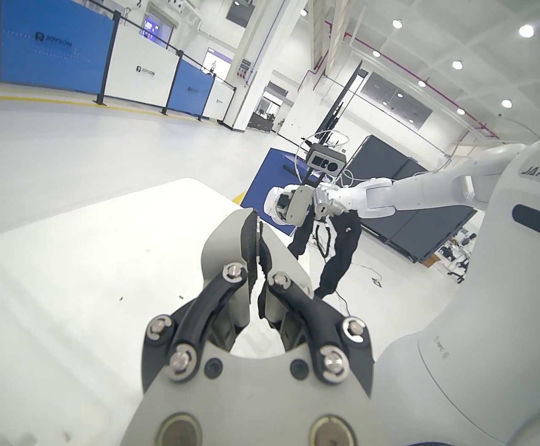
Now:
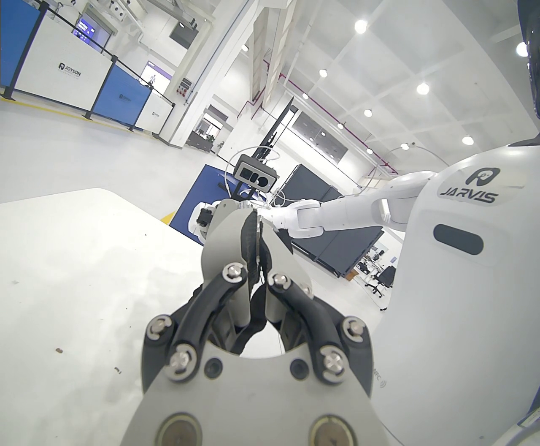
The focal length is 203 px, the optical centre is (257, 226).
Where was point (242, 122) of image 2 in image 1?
[303, 95]
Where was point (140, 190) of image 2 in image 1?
[211, 175]
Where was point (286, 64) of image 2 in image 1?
[351, 21]
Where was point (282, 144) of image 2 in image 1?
[350, 113]
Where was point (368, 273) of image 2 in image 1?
[454, 259]
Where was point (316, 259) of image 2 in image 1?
[387, 241]
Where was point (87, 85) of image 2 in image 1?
[160, 83]
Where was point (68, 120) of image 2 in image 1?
[149, 117]
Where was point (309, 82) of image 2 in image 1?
[380, 37]
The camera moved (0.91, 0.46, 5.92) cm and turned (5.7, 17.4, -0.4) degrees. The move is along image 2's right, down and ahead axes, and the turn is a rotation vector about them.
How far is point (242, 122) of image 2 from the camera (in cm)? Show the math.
Match in image 1: (303, 95)
Lens distortion: small
Corrected for the turn = (303, 95) rotated by (-5.7, -17.4, 0.4) degrees = (240, 124)
Disparity in x = 240 − 242 = -2 px, too small to triangulate
Depth ≈ 675.3 cm
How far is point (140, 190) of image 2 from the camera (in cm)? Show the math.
Match in image 1: (211, 175)
Lens distortion: small
Corrected for the turn = (211, 175) rotated by (-5.7, -17.4, 0.4) degrees = (141, 191)
Disparity in x = 141 − 140 = 1 px, too small to triangulate
Depth ≈ 231.8 cm
